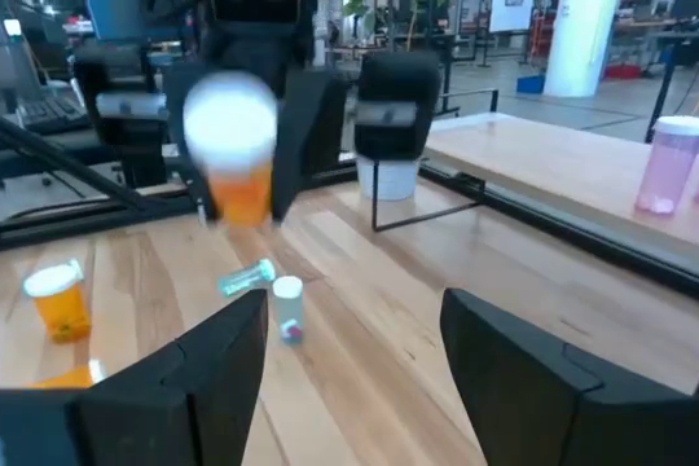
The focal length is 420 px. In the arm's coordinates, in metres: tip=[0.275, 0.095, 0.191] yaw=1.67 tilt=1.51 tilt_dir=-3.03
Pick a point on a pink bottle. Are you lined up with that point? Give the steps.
Pink bottle: at (681, 131)
Going straight down, the gripper lands: below the picture
Error right in the picture ≈ 0.221 m
Error up in the picture ≈ 0.177 m
Picture right, in the arm's axes = (cos(yaw), sin(yaw)) = (cos(1.67), sin(1.67)) = (-0.099, 0.995)
Picture up, in the arm's axes = (-sin(yaw), cos(yaw)) = (-0.995, -0.099)
Move = error right * picture right + error up * picture up = 0.221 * (-0.099, 0.995) + 0.177 * (-0.995, -0.099) = (-0.198, 0.202) m
Goal = tip + move = (0.275, 0.095) + (-0.198, 0.202) = (0.077, 0.297) m
Length of the move = sqrt((-0.198)^2 + 0.202^2) = 0.283 m
Lined up (within 0.02 m)? 0.283 >= 0.02, so no
